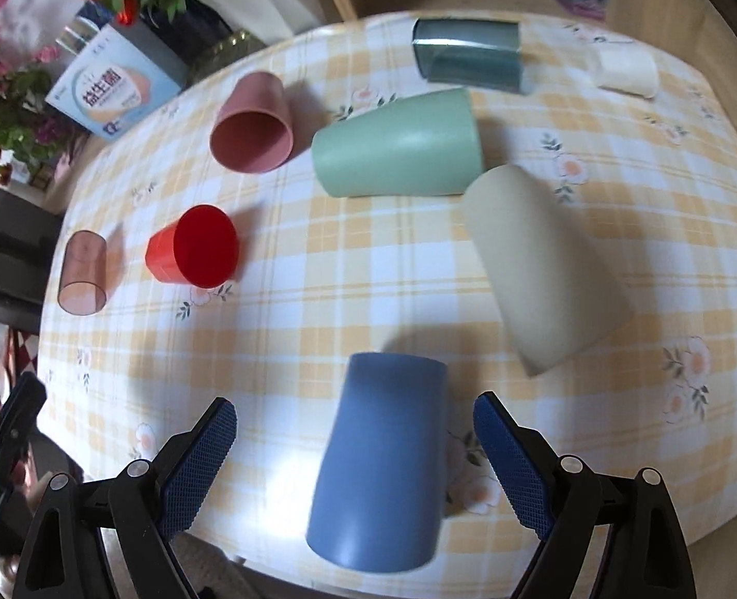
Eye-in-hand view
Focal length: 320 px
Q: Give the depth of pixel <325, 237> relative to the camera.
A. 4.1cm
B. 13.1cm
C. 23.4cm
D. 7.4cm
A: C. 23.4cm
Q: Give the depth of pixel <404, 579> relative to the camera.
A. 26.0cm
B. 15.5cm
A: B. 15.5cm
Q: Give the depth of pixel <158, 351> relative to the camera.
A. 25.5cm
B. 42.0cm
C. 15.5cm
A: A. 25.5cm
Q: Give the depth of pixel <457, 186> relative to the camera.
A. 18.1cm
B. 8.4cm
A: A. 18.1cm
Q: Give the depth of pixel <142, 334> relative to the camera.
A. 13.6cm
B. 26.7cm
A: B. 26.7cm
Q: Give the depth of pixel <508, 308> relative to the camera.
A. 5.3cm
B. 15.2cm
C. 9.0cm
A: B. 15.2cm
